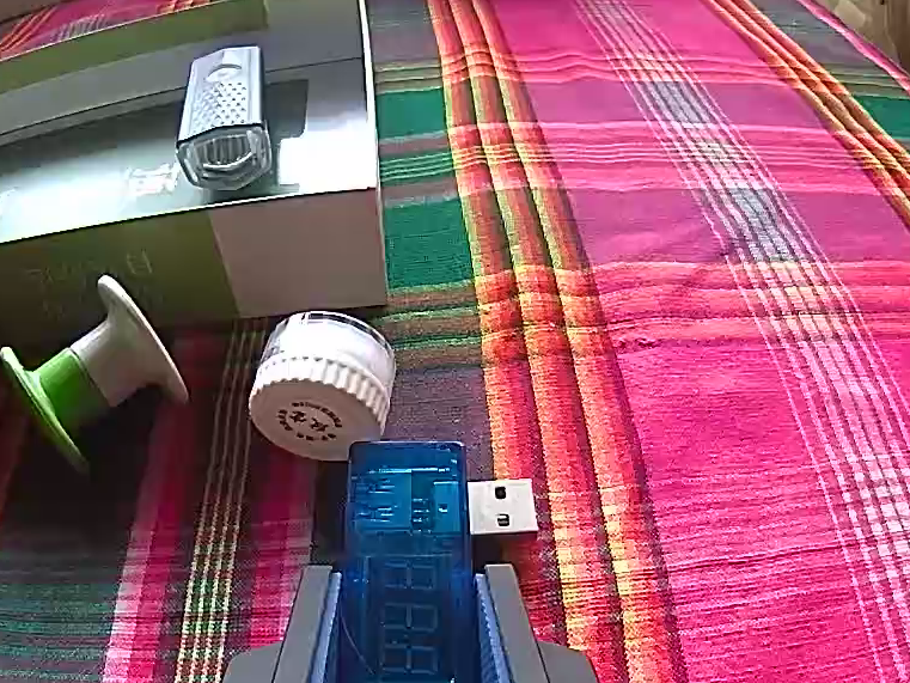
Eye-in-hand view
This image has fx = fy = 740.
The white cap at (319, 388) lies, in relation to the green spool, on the right side of it in the image.
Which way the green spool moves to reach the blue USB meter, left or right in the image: right.
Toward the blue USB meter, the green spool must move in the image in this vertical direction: down.
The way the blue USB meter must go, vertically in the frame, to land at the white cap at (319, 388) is up.
